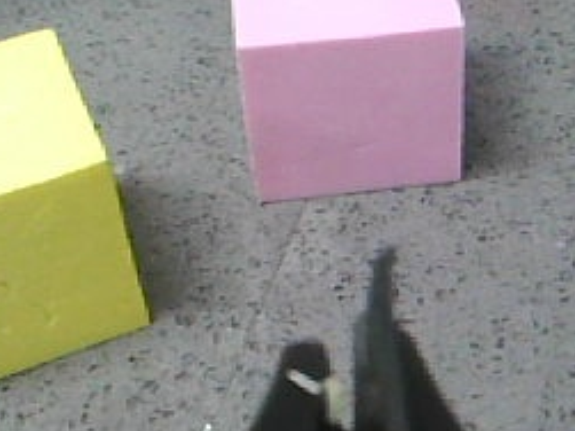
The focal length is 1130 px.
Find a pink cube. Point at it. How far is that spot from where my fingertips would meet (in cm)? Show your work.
Where the fingertips would meet: at (359, 425), depth ≈ 11.7 cm
Pink cube: at (349, 26), depth ≈ 30.5 cm
Ahead = object depth − fingertip depth = 30.5 − 11.7 = 18.8 cm
Right of the fingertips ≈ 0.2 cm
Down from the fingertips ≈ -5.6 cm
Distance = √(ahead² + right² + down²) = √(18.8² + 0.2² + (-5.6)²) = 19.6 cm
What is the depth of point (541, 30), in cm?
39.8
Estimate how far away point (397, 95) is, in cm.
31.6
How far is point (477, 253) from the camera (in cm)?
32.0
